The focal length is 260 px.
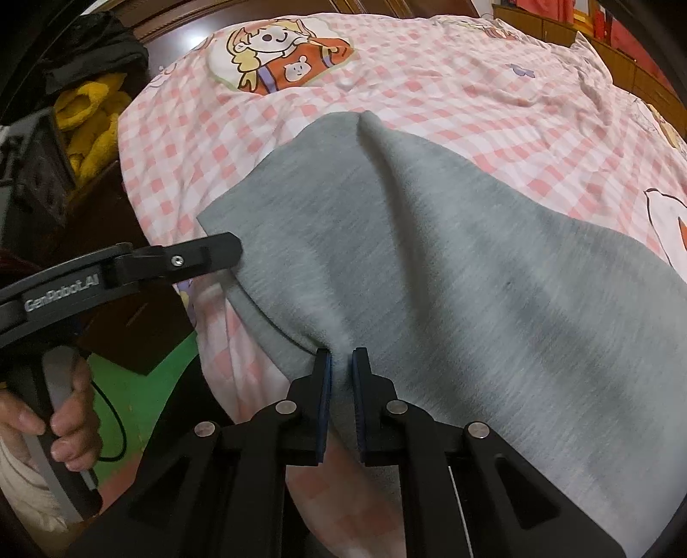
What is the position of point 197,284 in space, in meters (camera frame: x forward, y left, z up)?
(0.184, 0.115, 0.003)

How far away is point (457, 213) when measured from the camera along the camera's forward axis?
110 mm

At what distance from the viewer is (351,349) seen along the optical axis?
0.398ft

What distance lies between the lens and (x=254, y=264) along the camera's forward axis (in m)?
0.147

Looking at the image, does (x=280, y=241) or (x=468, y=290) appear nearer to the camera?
(x=468, y=290)

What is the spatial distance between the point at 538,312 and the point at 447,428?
0.199ft

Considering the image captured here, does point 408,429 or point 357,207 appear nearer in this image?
point 408,429

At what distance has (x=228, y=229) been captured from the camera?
0.161m

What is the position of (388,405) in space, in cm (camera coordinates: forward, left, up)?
(7.9, -1.4, -3.8)

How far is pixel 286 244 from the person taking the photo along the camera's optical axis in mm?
148

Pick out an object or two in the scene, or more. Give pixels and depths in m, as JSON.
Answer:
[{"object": "soft grey knit pants", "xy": [450, 266], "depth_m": 0.103}, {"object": "pink checked bedsheet", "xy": [430, 86], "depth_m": 0.229}]

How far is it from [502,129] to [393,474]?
27.7 centimetres

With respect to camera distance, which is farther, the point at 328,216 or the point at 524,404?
the point at 328,216

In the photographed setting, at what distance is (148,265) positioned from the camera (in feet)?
0.284

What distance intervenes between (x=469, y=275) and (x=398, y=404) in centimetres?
5.9

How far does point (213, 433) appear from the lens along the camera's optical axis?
0.207 ft

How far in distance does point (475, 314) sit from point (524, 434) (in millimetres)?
57

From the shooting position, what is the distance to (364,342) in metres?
0.121
